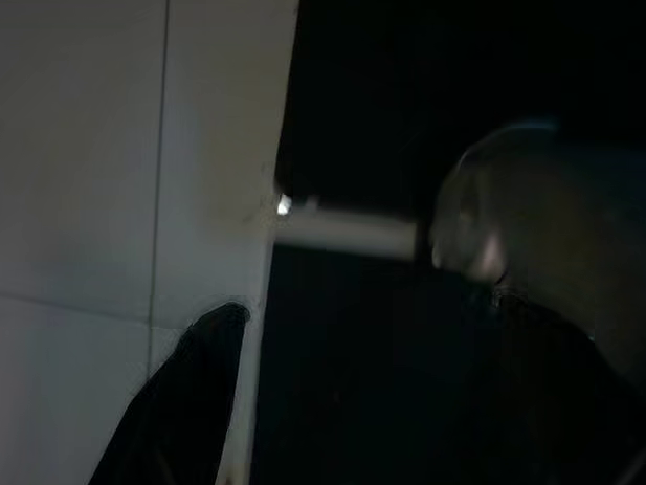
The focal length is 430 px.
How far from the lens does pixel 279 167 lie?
1.752 ft

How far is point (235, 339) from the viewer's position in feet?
0.300

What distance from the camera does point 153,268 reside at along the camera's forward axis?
57.9 centimetres

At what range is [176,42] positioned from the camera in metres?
0.546

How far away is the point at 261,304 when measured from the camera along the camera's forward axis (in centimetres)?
55.5

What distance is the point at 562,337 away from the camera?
8.1 cm

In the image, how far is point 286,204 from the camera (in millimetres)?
536
